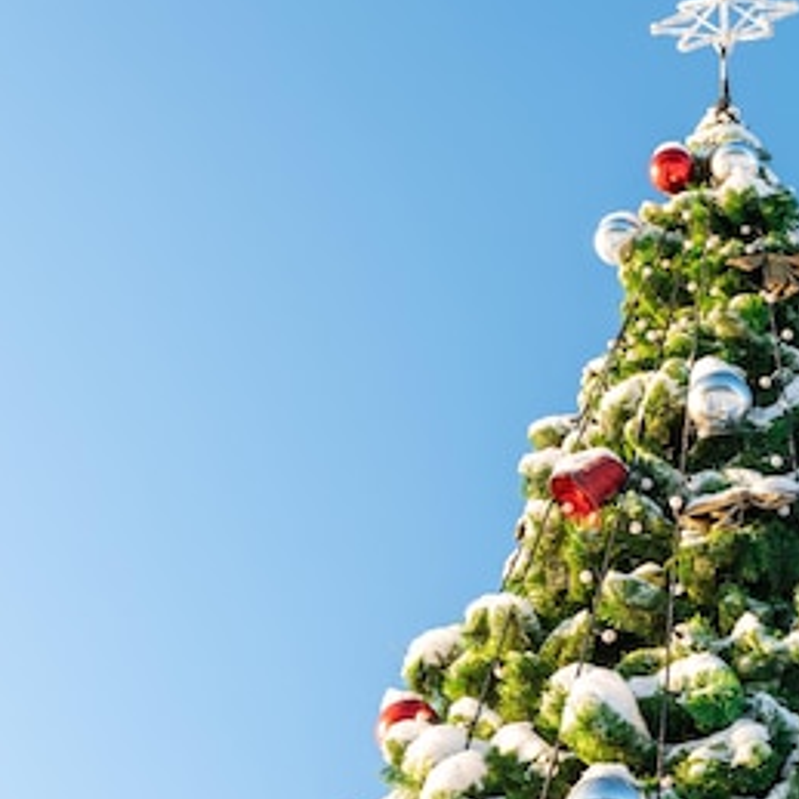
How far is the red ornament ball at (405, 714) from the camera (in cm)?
671.1
